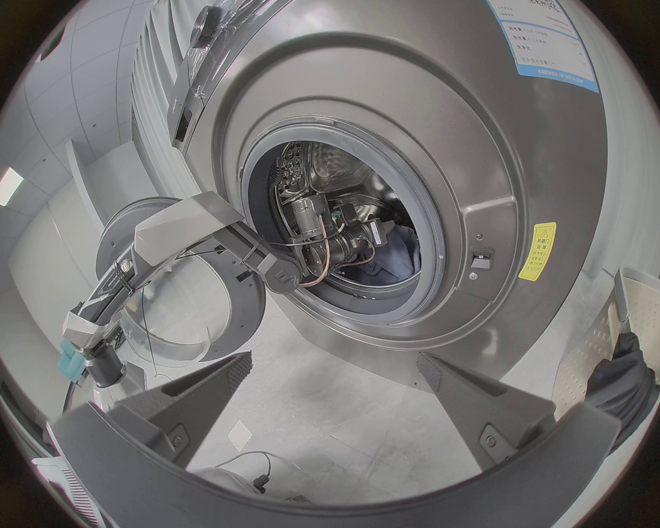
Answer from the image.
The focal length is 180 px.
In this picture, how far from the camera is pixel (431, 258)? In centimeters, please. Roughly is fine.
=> ~15 cm
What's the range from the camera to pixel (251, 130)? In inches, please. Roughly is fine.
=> ~7 in
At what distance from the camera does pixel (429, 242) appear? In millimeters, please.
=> ~146 mm
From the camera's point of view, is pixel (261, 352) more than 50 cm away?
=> yes
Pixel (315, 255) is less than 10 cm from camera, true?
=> no
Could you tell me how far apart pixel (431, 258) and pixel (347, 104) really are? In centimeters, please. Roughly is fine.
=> ~15 cm
